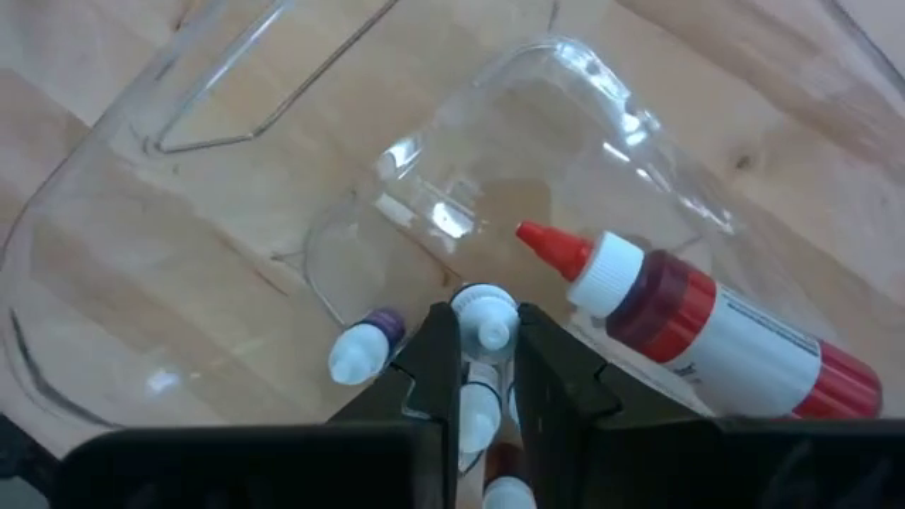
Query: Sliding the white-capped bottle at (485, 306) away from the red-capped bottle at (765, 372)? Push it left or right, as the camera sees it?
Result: left
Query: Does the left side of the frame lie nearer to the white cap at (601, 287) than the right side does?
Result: no
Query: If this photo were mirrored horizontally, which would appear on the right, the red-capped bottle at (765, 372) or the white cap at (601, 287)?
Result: the white cap
